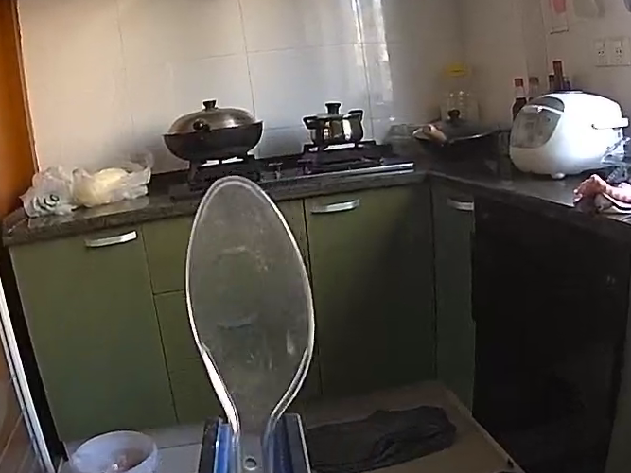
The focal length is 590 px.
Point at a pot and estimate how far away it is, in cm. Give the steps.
Location: (212, 132)
Edges: (164, 135), (261, 124)
Span in pixels = sqrt((261 - 164)^2 + (135 - 124)^2) = 98 px
Actual span ≈ 30.3 cm
Distance from the camera = focal length * actual span / span in pixels = 590 * 30.3 / 98 = 182.4 cm
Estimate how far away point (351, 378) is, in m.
1.847
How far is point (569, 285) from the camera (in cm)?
103.7
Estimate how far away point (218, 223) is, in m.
0.145
